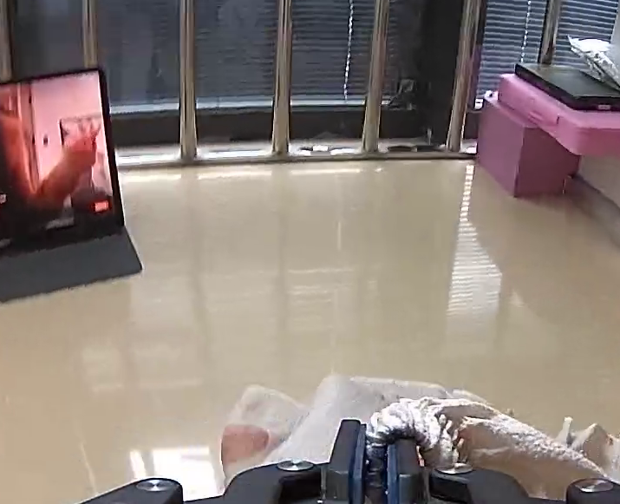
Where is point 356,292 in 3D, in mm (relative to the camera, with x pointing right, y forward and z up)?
(43, 603, -38)

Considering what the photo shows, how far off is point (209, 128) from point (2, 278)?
40.5cm

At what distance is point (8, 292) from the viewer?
577mm

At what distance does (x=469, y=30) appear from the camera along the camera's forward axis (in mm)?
870

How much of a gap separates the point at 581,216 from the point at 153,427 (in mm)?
599

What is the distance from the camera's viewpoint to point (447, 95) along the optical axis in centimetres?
93.1

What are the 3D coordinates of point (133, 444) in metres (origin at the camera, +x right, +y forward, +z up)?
(-0.122, 0.418, -0.129)

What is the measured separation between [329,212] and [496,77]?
37.9 centimetres

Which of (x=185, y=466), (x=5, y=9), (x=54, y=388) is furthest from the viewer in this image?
(x=5, y=9)

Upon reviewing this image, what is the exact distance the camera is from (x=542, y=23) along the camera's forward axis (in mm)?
883

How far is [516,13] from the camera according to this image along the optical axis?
2.897ft

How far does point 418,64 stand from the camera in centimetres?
94.9

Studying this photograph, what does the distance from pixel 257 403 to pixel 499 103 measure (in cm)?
59.8

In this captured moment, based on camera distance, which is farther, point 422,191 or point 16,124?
point 422,191

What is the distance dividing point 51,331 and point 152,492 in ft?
1.573

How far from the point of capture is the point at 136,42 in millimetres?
843

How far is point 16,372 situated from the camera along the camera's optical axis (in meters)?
0.478

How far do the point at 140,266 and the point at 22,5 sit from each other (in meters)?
0.469

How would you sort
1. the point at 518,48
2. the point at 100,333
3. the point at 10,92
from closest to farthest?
1. the point at 100,333
2. the point at 10,92
3. the point at 518,48

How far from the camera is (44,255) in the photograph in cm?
64.1

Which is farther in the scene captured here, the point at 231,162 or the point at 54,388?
the point at 231,162

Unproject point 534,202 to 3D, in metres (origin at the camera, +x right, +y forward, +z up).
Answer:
(0.292, 0.814, 0.067)

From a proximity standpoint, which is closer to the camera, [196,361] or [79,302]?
[196,361]
